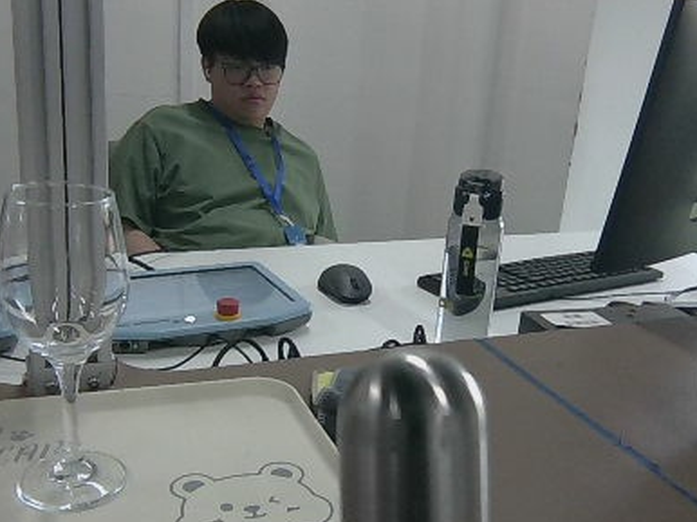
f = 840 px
Prompt: What's the camera depth reading for the spot at pixel (315, 179)?
Response: 1.74 m

Prompt: I need to know: is the spot at pixel (217, 145) nearer the camera than the spot at pixel (46, 109) is? (yes/no)
Response: No

Prompt: Say the depth of the spot at pixel (629, 456).
Response: 0.74 m

Prompt: Estimate the distance between the camera and the spot at pixel (230, 167).
Response: 1.62 m

Prompt: how far is it the spot at pixel (230, 167) to the spot at pixel (46, 109)
Response: 0.96 m

